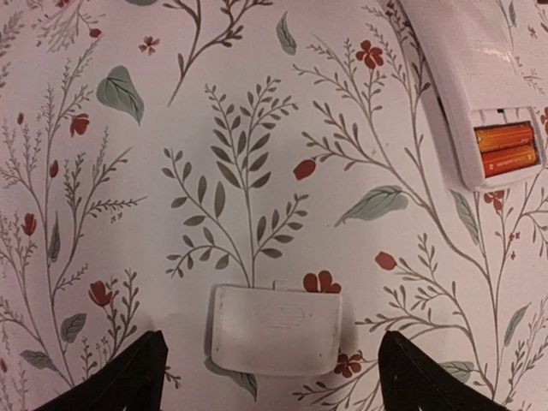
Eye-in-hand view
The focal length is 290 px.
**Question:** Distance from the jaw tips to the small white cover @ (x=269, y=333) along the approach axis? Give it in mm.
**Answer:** 13 millimetres.

